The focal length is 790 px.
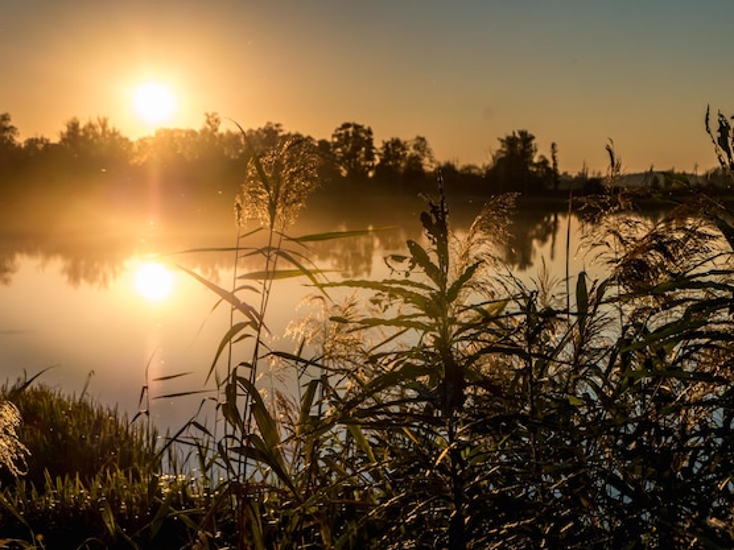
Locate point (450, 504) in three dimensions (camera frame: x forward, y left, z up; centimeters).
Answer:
(256, -27, -74)

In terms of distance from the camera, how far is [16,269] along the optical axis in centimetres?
3304

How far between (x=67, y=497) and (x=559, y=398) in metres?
3.69

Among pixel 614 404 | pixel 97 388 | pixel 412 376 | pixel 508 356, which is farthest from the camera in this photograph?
pixel 97 388

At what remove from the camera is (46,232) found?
54.6 m

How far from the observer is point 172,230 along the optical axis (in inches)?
2231

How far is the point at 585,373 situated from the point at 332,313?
1.80 meters

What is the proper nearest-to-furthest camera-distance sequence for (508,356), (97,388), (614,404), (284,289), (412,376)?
(412,376) → (614,404) → (508,356) → (97,388) → (284,289)

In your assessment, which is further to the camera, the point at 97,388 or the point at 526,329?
the point at 97,388

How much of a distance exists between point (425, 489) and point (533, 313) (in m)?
0.69

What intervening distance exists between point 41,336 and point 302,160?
59.5ft

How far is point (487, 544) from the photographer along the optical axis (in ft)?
8.88

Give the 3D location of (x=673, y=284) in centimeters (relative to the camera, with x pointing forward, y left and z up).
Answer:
(247, -95, -3)

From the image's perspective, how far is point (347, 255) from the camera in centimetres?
3583

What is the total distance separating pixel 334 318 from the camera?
97.1 inches

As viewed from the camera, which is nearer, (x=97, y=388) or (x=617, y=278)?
(x=617, y=278)

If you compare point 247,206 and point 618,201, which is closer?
point 247,206

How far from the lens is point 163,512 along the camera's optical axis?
2933 millimetres

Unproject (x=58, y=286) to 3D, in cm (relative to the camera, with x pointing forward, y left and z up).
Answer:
(2871, 1125, -43)

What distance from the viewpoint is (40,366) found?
16.2 m

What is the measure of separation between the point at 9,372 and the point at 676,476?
49.3ft

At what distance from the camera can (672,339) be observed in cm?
271

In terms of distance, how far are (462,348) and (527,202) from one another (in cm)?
6775
